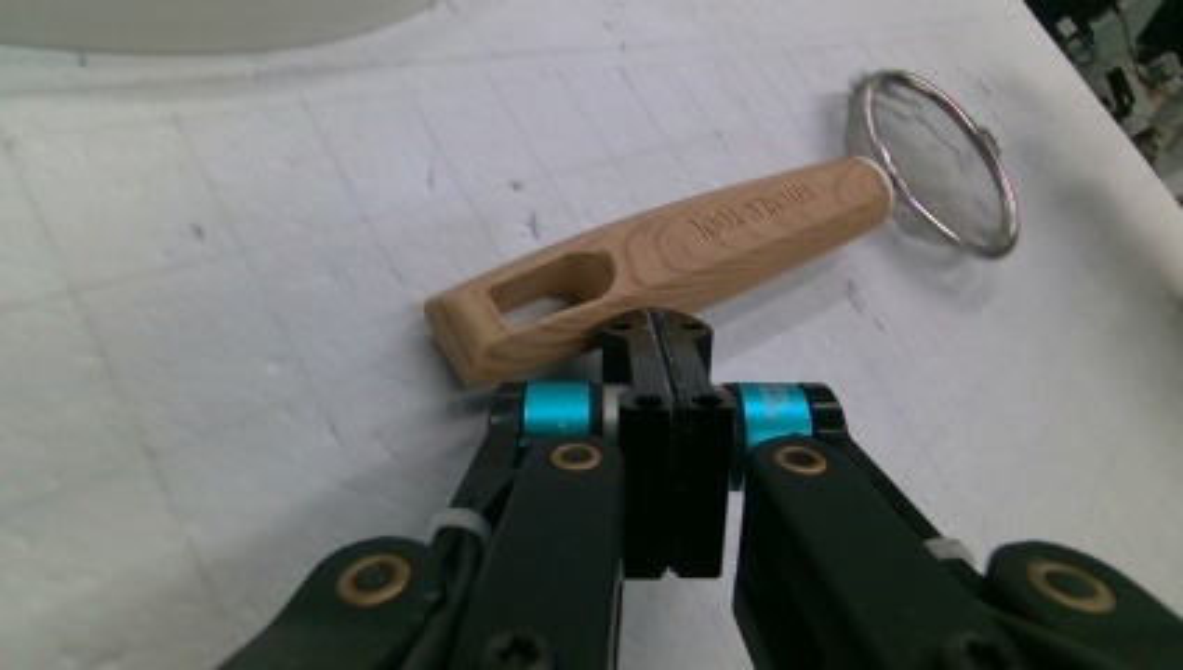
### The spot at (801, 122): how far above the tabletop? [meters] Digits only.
0.000

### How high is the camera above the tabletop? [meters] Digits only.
0.090

